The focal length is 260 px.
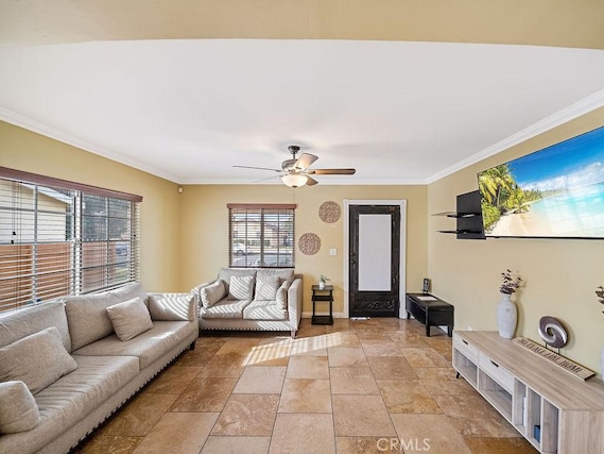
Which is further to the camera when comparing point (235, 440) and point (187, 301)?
point (187, 301)

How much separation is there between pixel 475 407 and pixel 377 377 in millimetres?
895

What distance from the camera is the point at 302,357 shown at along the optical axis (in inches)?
130

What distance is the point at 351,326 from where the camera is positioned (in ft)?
14.4

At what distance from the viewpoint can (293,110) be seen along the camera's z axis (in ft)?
6.91

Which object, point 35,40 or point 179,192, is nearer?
point 35,40

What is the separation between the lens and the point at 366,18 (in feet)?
3.05

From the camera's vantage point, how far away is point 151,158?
3721 mm

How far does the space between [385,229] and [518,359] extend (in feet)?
9.70

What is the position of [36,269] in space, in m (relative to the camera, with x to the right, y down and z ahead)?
(-2.49, 0.40, 2.63)

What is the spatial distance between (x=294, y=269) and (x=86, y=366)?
10.3 ft

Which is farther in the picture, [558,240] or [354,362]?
[354,362]

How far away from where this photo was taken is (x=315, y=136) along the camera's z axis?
2692 mm

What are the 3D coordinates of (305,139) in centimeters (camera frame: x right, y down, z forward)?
(4, -92, 279)

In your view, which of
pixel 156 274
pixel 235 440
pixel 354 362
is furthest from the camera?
pixel 156 274

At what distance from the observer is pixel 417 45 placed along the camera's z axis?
1.34 metres

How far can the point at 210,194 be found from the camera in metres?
5.08

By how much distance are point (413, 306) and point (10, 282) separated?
4.87m

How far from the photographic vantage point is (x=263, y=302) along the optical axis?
421 centimetres

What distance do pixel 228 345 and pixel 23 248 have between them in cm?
240

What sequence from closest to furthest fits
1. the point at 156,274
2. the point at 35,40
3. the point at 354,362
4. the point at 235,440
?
the point at 35,40 → the point at 235,440 → the point at 354,362 → the point at 156,274

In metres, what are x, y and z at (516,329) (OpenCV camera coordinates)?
(2.18, 1.03, 2.56)

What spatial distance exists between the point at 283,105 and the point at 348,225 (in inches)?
124
